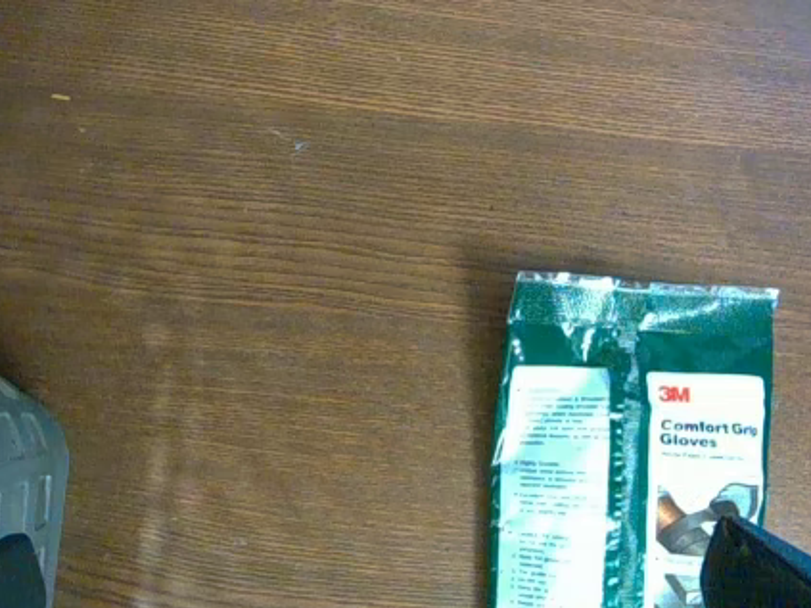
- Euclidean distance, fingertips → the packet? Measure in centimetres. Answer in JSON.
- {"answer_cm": 24.1}
